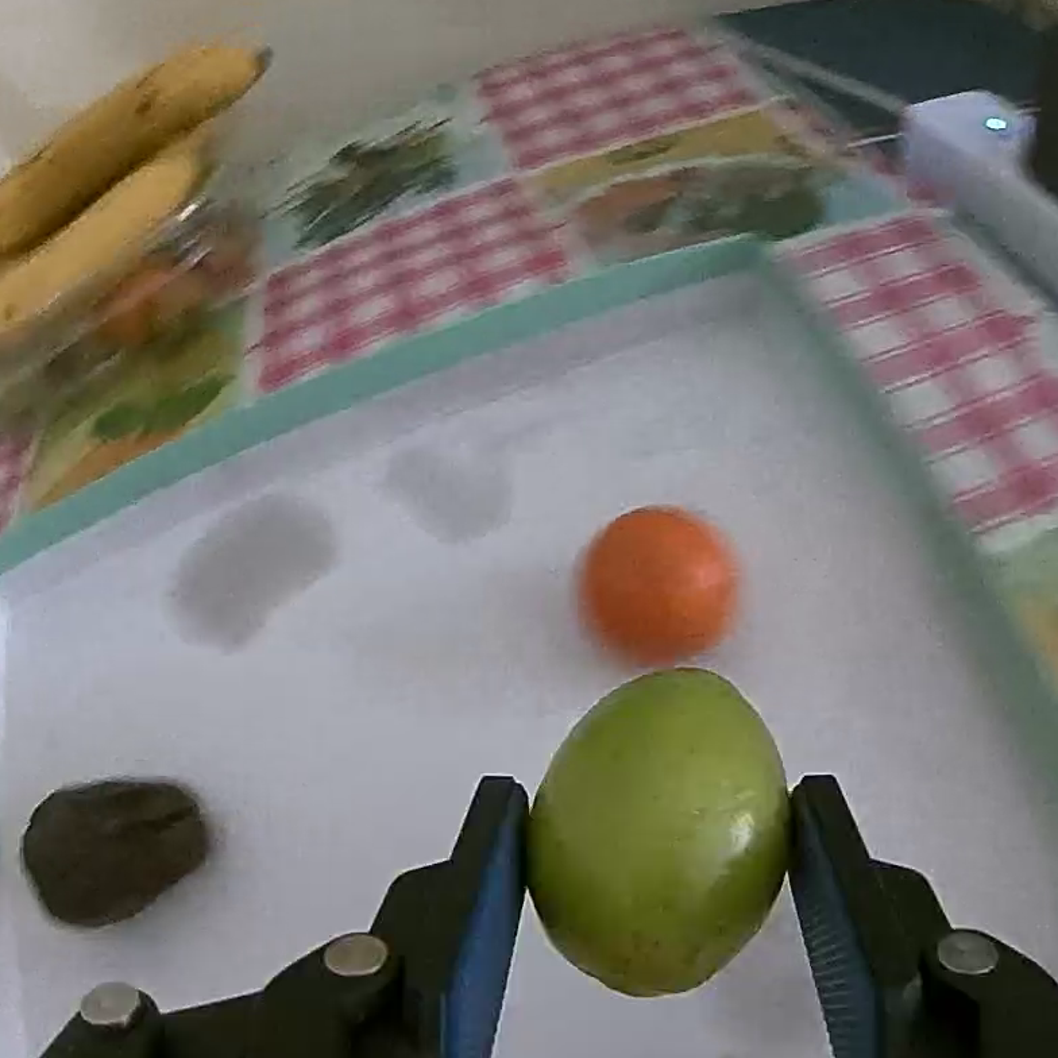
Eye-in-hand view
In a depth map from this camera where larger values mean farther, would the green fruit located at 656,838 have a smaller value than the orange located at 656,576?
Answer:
Yes
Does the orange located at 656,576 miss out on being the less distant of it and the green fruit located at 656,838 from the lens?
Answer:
Yes
